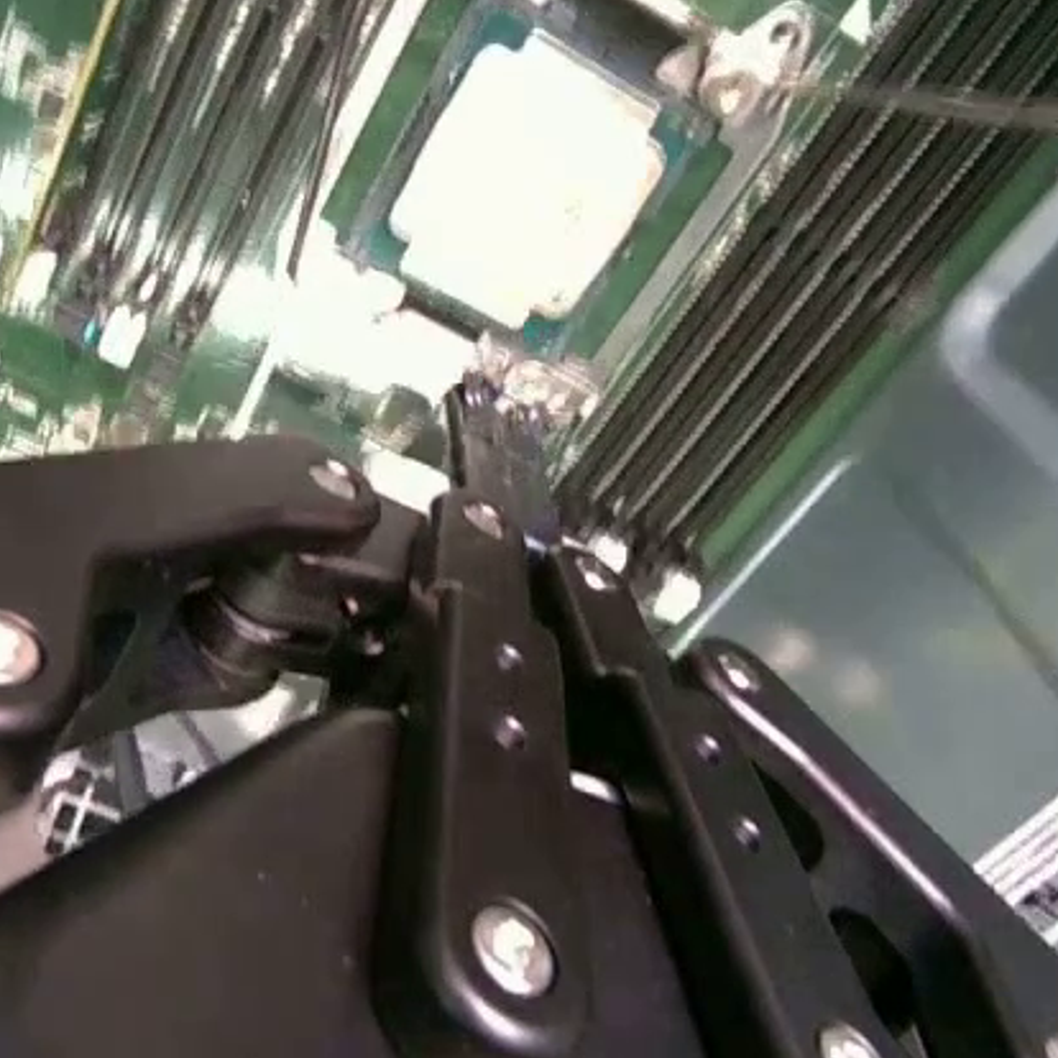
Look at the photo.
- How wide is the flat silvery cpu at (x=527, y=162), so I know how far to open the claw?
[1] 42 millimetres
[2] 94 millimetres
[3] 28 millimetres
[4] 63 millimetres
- 1
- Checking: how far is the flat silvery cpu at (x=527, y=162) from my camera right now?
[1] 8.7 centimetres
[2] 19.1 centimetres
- 2
